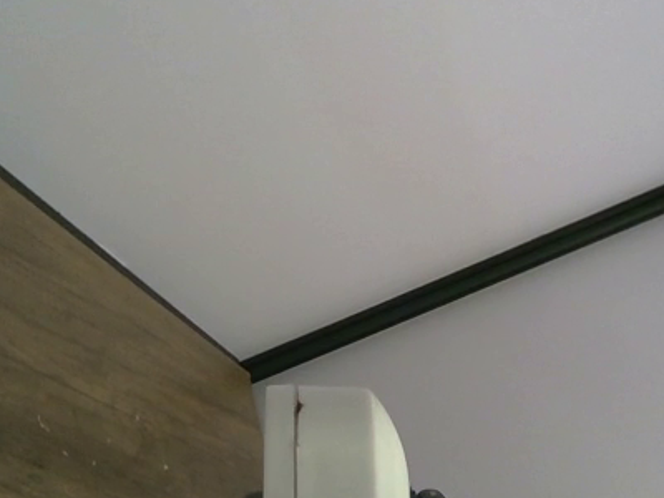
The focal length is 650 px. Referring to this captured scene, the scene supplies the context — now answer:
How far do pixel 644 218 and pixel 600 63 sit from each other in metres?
0.297

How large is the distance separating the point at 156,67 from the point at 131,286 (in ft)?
0.799

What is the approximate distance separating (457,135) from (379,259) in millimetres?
210

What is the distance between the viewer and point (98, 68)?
0.551 metres

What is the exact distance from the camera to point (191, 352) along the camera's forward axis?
76.7 centimetres

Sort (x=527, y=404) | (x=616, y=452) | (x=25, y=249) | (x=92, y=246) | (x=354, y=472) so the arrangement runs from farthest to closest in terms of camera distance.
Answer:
(x=527, y=404) → (x=616, y=452) → (x=92, y=246) → (x=25, y=249) → (x=354, y=472)

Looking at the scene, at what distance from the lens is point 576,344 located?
84.9 cm

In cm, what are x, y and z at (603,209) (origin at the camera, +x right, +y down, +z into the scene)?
(38.1, -5.4, 91.2)

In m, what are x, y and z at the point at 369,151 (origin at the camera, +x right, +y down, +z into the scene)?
(0.040, -0.104, 0.710)

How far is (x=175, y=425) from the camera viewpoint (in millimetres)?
646

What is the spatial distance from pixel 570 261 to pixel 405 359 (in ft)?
0.885

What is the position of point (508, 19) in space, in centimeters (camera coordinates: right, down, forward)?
(16.6, -21.5, 62.3)

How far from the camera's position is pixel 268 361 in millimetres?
958

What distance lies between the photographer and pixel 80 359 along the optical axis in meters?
0.542

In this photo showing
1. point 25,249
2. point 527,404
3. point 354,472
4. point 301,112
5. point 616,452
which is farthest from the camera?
point 527,404

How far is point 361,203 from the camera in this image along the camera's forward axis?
77.1 cm

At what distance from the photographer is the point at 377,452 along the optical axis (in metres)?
0.081

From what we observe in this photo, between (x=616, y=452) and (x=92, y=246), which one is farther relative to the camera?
(x=616, y=452)

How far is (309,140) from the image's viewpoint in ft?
2.212

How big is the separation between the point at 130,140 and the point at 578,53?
0.458m

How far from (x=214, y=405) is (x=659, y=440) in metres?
0.533

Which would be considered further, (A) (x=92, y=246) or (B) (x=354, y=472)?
(A) (x=92, y=246)

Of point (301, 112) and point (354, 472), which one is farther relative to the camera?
point (301, 112)
